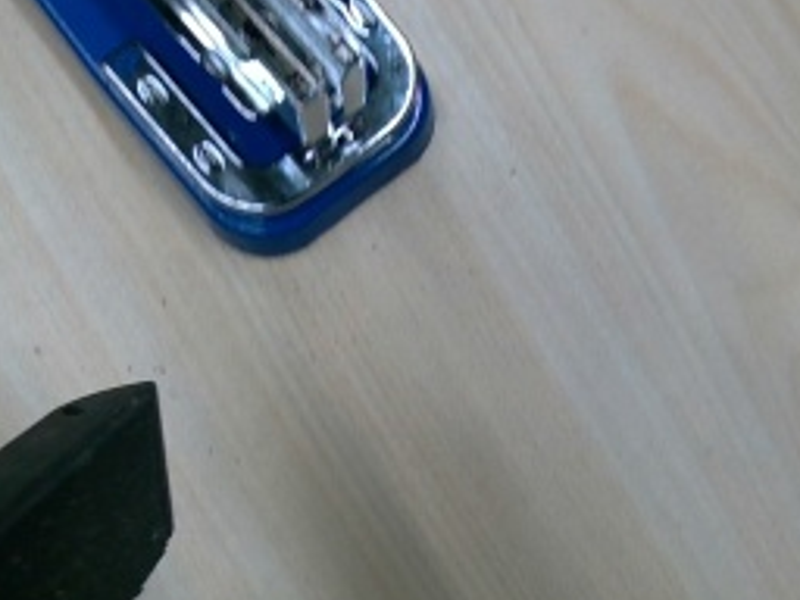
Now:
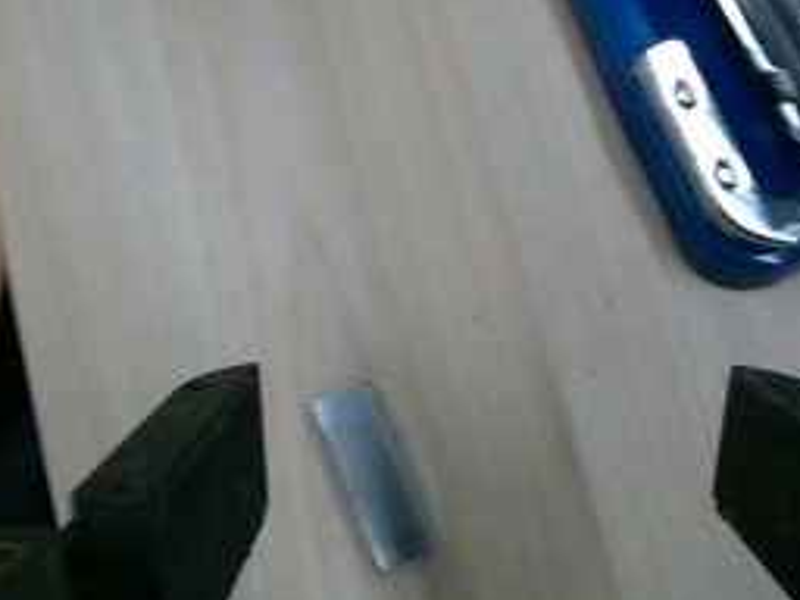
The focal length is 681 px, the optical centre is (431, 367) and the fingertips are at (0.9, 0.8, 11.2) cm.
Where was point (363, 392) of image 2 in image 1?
out of view
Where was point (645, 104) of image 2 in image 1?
[133, 109]
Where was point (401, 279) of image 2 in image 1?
out of view
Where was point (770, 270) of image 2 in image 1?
[287, 233]
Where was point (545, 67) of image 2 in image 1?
[46, 90]
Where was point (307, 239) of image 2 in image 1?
out of view
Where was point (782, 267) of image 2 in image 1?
[303, 227]
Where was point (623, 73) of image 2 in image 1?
[106, 83]
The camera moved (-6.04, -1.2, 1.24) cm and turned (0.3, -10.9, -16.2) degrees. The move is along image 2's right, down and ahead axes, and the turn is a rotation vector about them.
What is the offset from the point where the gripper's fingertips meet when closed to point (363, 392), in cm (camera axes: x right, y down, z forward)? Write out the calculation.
Match in image 1: out of view, so can't triangulate
Depth ~ 13.4 cm
Right of the camera = (x - centre x) * depth / focal length = (363 - 431) * 13.4 / 681 = -1.3 cm
Down from the camera = (y - centre y) * depth / focal length = (392 - 367) * 13.4 / 681 = 0.5 cm
Offset = (right, down, depth) - fingertips = (-1.3, 0.5, 13.4) - (0.9, 0.8, 11.2) = (-2.2, -0.3, 2.2) cm
Would the fingertips close on that exact spot? no
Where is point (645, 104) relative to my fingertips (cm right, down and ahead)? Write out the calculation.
Match in image 1: (133, 109)
Lens distortion: small
Without the rotation = (133, 109) rotated by (-0.3, 10.9, 16.2) degrees = (353, 75)
Shift in x = 353 - 645 = -292 px
Pixels from centre = 353 - 431 = -78 px
Depth = (focal length * move right - pixels from centre * move ahead) / shift = (681 * (-6.04) - (-78) * 1.24) / (-292) = (-4113.24 - (-96.72)) / (-292) = -4016.52 / (-292) = 13.8 cm
Right of the camera = (x - centre x) * depth / focal length = (645 - 431) * 13.8 / 681 = 4.3 cm
Down from the camera = (y - centre y) * depth / focal length = (104 - 367) * 13.8 / 681 = -5.3 cm
Offset = (right, down, depth) - fingertips = (4.3, -5.3, 13.8) - (0.9, 0.8, 11.2) = (3.4, -6.1, 2.6) cm
Would the fingertips close on that exact spot? no
